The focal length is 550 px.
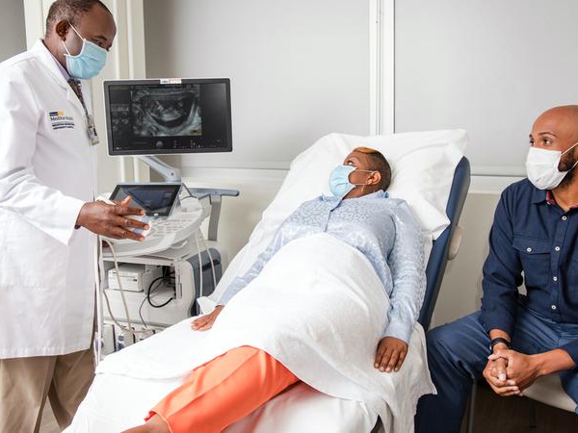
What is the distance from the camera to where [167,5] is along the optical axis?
301cm

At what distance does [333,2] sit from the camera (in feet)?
8.42

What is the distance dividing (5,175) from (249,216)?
5.01 feet

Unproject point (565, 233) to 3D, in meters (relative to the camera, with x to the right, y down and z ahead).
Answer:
(0.77, 0.05, 1.55)

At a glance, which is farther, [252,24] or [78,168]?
[252,24]

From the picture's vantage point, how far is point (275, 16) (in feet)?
8.90

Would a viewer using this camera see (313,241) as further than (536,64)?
No

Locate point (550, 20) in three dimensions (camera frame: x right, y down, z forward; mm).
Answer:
(1028, -771, 2189)

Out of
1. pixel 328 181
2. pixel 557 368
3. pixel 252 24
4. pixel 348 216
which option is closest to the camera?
pixel 557 368

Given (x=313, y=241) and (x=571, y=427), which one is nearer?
(x=313, y=241)

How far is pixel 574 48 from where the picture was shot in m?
2.17

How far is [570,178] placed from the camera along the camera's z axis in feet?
5.11

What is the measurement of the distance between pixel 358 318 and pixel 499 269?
0.61m

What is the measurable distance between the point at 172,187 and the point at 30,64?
2.17 ft

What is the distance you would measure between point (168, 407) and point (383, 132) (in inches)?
71.5

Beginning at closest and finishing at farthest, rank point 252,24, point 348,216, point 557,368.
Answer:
point 557,368 → point 348,216 → point 252,24

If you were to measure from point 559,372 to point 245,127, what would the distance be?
75.1 inches

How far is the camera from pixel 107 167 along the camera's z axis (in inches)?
109

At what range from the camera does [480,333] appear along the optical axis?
5.42 ft

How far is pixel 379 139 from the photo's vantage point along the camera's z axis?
7.06 feet

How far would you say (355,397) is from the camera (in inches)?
45.6

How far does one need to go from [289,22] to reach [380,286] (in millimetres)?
1645

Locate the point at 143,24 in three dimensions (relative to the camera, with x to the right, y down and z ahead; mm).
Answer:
(-759, -999, 2868)
